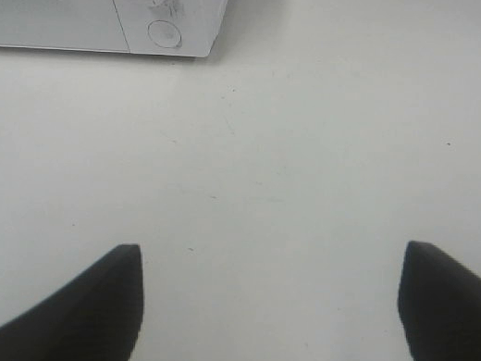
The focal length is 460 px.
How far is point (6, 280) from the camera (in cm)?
37.9
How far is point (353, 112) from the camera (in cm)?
49.4
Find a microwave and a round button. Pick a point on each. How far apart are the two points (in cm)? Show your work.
Microwave: at (109, 2), depth ≈ 48.1 cm
Round button: at (163, 32), depth ≈ 50.5 cm
Offset in the image plane ≈ 5.5 cm
Depth offset = 50.5 − 48.1 = 2.4 cm
Straight-line distance = √(offset in the image plane² + depth offset²) = √(5.5² + 2.4²) = 6.0 cm
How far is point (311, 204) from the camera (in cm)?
42.0
